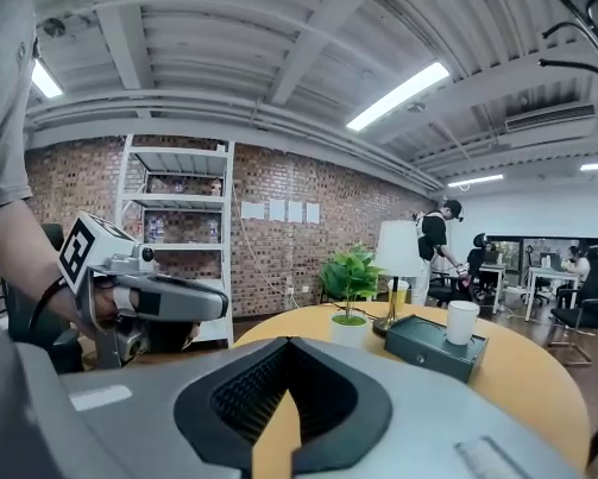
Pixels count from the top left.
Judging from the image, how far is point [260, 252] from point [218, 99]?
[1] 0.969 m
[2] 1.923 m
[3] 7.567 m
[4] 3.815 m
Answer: 2
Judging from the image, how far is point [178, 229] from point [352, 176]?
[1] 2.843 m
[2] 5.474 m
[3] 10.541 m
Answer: 1
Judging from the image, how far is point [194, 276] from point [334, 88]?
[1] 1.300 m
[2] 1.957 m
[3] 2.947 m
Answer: 3
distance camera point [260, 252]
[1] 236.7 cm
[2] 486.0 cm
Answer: 1
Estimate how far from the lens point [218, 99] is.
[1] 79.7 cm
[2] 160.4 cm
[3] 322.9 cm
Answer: 2
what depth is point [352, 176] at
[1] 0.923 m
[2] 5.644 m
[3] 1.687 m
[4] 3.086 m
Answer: 4
